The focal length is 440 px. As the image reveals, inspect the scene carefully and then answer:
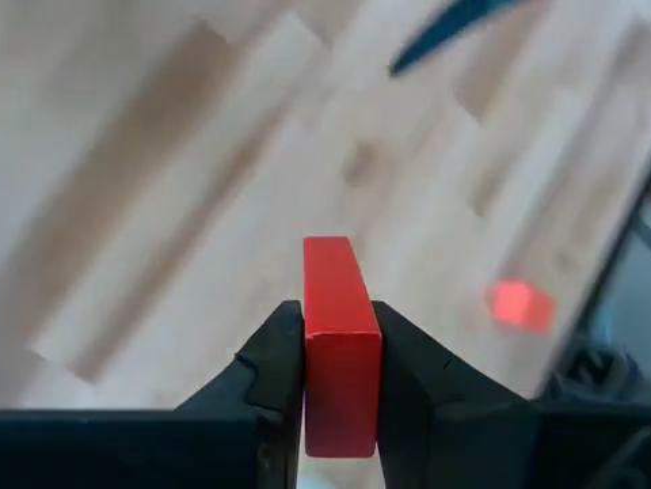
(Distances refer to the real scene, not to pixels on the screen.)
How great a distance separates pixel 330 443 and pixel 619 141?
0.480 m

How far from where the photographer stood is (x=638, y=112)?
459 mm

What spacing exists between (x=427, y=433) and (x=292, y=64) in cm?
29.8

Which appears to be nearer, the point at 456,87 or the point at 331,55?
the point at 331,55

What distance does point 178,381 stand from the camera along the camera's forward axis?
10.94 inches

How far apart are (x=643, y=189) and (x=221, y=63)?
0.427 metres

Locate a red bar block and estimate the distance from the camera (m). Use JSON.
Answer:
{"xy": [341, 338], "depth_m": 0.082}

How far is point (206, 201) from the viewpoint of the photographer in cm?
28.7

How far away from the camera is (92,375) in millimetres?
258

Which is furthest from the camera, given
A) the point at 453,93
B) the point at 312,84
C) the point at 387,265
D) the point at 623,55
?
the point at 623,55

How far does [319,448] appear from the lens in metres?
0.087

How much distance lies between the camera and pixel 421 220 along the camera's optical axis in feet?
1.160

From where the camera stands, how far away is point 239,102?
0.297 m

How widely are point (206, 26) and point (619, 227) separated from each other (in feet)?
1.366

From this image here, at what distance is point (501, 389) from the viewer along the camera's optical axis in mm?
65

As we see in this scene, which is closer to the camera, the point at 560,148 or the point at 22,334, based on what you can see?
the point at 22,334

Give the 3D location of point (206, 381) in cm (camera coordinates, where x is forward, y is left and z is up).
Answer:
(28.5, 7.9, -9.0)

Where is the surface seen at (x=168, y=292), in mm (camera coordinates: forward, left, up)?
(276, 101, -31)
